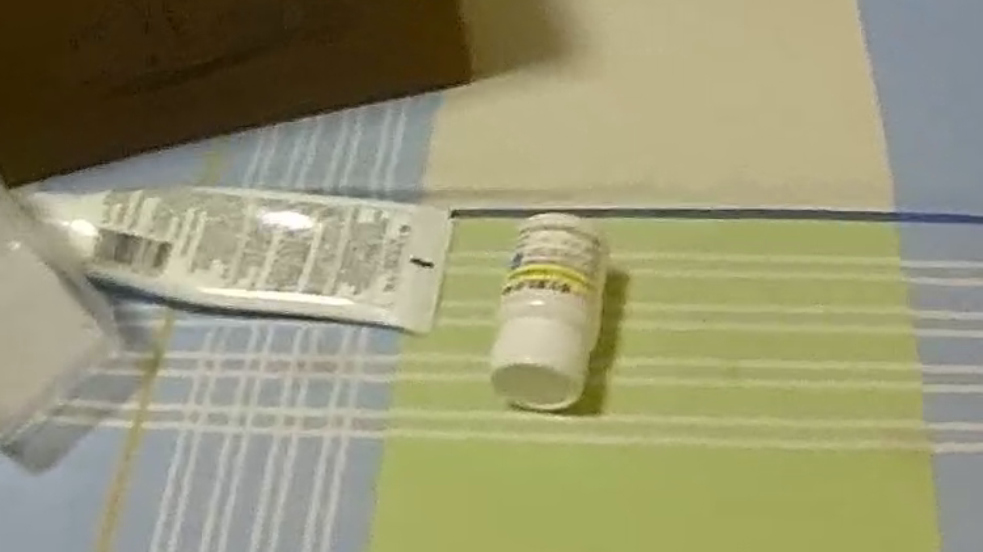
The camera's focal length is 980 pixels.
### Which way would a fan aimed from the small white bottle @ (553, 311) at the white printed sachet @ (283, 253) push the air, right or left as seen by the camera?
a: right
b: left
b

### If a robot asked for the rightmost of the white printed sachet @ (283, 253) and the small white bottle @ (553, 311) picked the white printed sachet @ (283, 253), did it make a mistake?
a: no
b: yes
b

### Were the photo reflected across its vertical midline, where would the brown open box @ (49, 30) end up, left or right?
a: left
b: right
b

